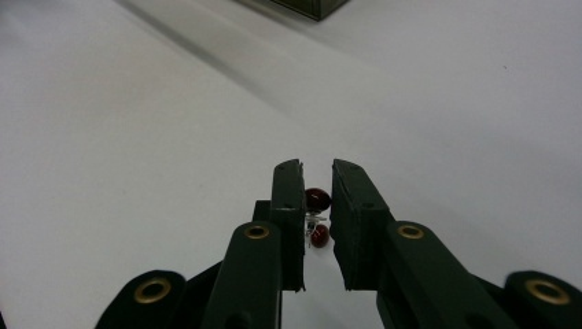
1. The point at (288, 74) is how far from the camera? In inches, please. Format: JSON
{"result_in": 8.5}
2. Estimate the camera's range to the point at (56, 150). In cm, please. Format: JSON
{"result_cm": 20.2}
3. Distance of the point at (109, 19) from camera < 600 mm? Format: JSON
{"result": true}
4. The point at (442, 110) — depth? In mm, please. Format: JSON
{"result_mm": 182}
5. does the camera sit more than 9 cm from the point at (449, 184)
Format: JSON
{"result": true}
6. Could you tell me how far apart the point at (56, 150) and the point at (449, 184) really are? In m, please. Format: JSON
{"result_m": 0.248}
